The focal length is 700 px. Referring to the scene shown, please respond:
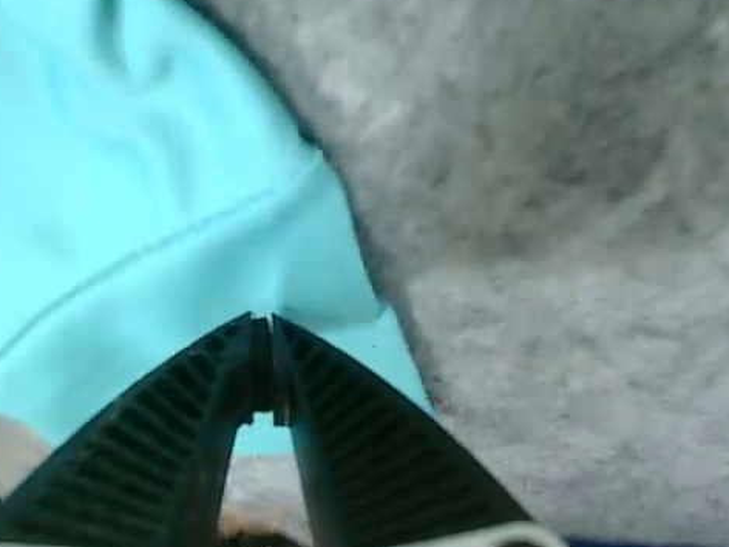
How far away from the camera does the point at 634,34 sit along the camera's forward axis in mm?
90

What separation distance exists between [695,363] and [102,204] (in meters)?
0.121

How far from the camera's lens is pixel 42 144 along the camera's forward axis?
0.112 m

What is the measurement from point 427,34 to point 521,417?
0.109 m

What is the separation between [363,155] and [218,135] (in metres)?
0.023

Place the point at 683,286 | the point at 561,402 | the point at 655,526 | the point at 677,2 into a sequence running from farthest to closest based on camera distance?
the point at 655,526 → the point at 561,402 → the point at 683,286 → the point at 677,2

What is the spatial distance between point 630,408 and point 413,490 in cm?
9.1

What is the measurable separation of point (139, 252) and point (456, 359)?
0.231 feet

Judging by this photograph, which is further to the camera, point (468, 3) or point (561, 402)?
point (561, 402)

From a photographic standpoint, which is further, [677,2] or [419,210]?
[419,210]

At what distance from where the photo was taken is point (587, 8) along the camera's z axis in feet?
0.287

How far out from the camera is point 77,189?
120mm

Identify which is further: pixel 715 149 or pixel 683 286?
pixel 683 286

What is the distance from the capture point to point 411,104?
0.100 metres

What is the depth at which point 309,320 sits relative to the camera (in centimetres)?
13.7

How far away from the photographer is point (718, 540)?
0.225m

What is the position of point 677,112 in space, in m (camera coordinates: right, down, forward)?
(0.043, -0.022, 0.099)

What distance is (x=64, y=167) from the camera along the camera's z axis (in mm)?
116

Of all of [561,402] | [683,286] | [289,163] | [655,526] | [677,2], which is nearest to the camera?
[677,2]

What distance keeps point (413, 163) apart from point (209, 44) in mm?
36

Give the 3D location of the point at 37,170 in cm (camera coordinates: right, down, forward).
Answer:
(-5.6, -1.8, 11.7)

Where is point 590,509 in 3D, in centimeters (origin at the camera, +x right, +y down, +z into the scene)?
(6.5, 6.8, 21.4)

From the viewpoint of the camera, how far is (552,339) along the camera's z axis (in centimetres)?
14.6
